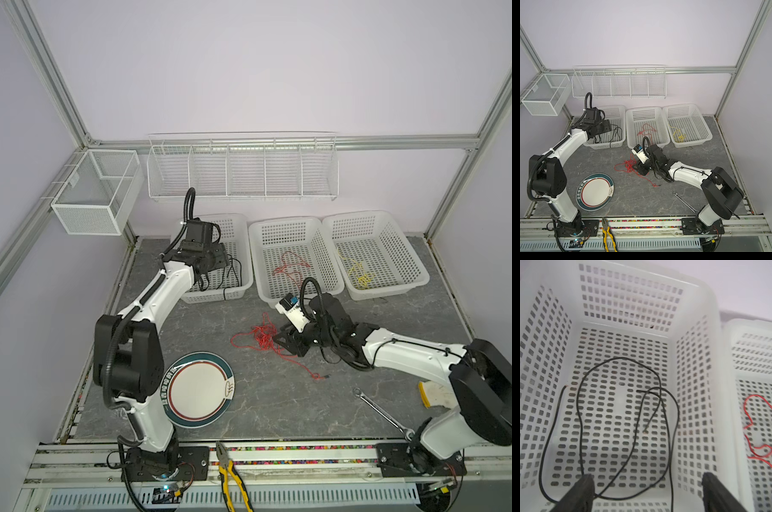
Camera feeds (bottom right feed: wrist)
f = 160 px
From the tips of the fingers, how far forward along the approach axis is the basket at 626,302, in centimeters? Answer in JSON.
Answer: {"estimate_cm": 24.8}
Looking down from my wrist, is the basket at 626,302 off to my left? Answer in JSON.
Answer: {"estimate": true}
